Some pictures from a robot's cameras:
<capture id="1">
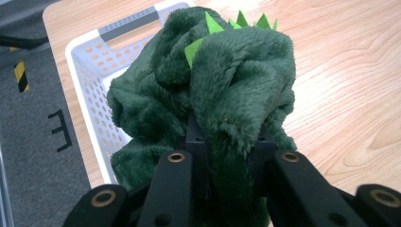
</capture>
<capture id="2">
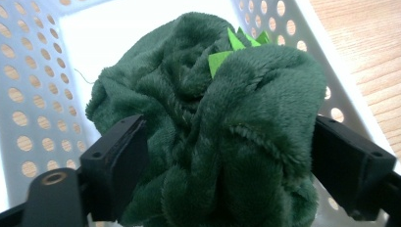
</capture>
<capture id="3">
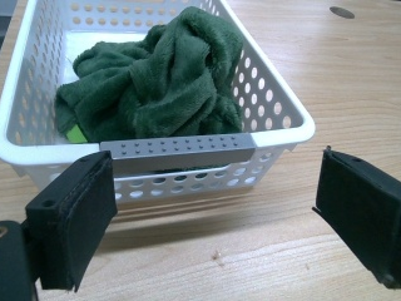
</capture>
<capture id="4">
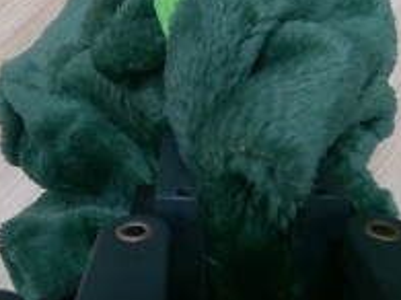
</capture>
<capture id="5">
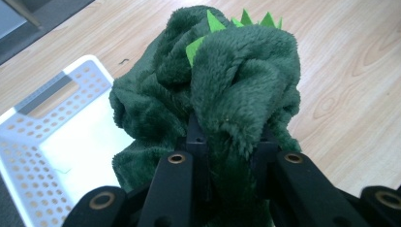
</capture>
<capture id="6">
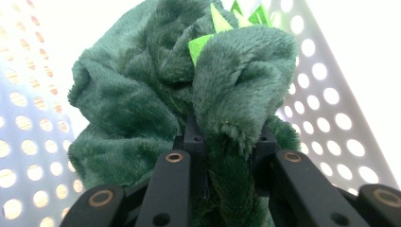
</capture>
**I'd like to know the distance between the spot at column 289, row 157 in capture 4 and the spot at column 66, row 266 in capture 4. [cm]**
6.6 cm

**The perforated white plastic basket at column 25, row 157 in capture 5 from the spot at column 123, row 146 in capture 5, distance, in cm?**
13.0 cm

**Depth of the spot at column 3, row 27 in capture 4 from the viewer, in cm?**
28.0 cm

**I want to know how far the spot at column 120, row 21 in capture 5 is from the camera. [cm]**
40.7 cm

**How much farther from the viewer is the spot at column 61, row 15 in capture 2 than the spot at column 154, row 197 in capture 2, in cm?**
8.6 cm

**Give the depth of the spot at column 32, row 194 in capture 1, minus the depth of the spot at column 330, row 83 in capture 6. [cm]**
74.2 cm

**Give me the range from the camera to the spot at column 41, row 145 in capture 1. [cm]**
90.6 cm

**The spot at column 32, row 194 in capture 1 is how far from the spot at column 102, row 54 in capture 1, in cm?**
89.8 cm

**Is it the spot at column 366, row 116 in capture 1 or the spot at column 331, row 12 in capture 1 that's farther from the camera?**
The spot at column 331, row 12 in capture 1

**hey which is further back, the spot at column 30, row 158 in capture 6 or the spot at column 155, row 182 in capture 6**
The spot at column 30, row 158 in capture 6

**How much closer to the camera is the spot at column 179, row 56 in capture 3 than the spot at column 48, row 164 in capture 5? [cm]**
14.7 cm

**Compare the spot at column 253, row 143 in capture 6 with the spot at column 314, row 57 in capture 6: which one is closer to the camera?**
The spot at column 253, row 143 in capture 6

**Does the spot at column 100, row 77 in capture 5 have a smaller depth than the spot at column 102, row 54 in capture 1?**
No

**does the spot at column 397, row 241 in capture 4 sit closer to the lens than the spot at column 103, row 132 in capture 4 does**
Yes

